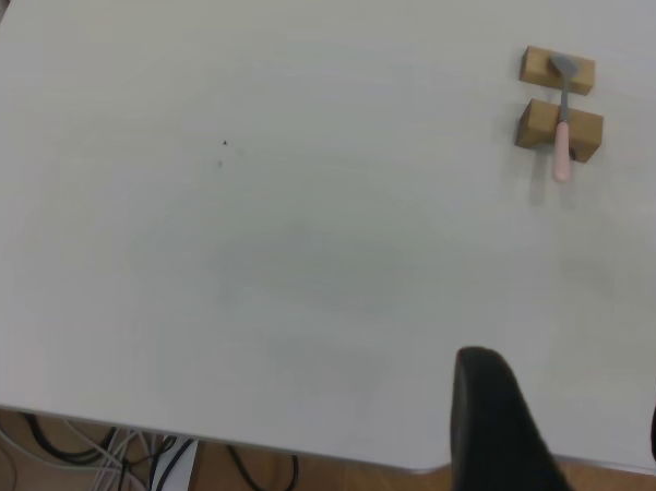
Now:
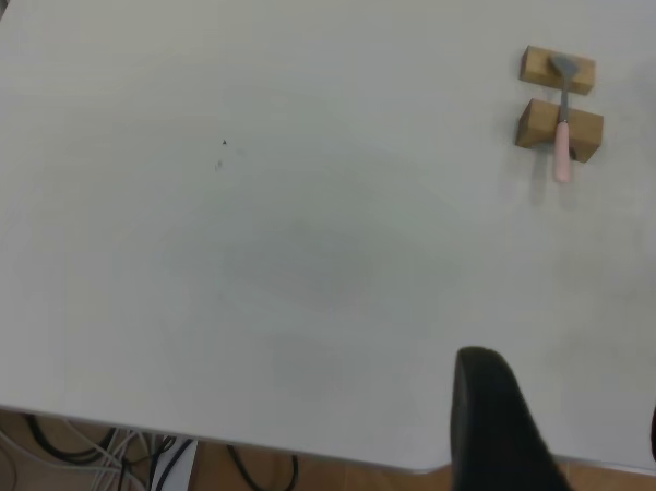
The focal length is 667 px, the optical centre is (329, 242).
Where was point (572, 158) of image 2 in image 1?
[572, 158]
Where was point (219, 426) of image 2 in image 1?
[218, 425]
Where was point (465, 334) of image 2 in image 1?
[464, 334]
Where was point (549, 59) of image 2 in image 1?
[549, 59]
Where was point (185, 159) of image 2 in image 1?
[184, 159]
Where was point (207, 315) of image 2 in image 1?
[207, 315]
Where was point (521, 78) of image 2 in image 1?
[521, 78]
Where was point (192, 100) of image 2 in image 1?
[192, 101]
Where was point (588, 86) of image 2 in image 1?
[588, 86]
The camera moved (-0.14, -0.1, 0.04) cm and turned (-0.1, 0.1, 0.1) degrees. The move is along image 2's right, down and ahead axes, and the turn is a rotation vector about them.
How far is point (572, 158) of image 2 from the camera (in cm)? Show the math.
Same point in image 1: (572, 158)
Lens distortion: small
Without the rotation = (572, 158) rotated by (0.1, -0.1, -0.1) degrees = (571, 156)
Parallax in y = 156 - 158 = -2 px, too small to triangulate
Depth by eye ≈ 56.8 cm
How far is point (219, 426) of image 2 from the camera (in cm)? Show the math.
Same point in image 1: (218, 425)
Lens distortion: small
Without the rotation = (218, 425) rotated by (0.1, -0.1, -0.1) degrees = (217, 424)
Parallax in x = 217 - 219 = -2 px, too small to triangulate
Depth by eye ≈ 45.1 cm
